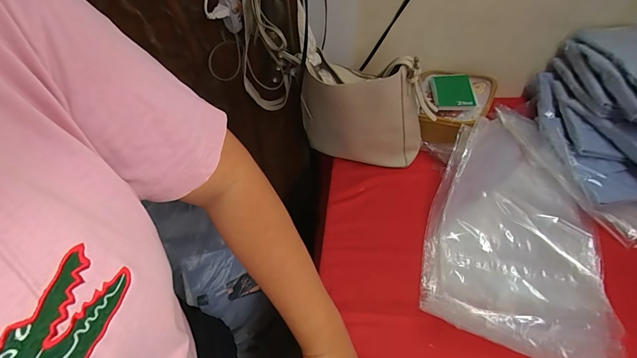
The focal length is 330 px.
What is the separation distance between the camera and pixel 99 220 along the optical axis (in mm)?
205

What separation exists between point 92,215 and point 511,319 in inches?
20.27

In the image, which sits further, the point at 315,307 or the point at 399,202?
the point at 399,202

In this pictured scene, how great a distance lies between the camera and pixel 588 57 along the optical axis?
0.65 metres

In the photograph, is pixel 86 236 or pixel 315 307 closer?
pixel 86 236

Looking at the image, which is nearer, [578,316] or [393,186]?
[578,316]

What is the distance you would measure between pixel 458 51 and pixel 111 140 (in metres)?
0.95

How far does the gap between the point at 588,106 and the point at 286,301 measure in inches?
26.48

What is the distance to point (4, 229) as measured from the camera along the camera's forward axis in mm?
156

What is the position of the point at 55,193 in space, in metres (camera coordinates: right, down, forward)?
(-0.143, 0.008, 0.182)

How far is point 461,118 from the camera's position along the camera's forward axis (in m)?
0.68

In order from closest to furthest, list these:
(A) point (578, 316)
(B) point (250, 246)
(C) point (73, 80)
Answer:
(C) point (73, 80)
(B) point (250, 246)
(A) point (578, 316)

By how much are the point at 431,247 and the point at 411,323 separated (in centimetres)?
13.3

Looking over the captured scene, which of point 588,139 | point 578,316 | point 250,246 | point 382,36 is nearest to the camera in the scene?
point 250,246

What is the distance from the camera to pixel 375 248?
569 millimetres

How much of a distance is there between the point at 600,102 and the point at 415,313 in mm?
519

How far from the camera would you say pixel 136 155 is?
25.8cm

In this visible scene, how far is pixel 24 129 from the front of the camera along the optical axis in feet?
0.57

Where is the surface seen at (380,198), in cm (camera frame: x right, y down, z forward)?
(12.0, 3.8, 64.1)

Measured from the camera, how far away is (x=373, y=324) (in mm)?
486

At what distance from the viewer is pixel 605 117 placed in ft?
1.98

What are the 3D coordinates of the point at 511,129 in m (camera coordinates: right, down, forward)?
(0.424, -0.109, 0.732)

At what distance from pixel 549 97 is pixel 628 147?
0.711 ft
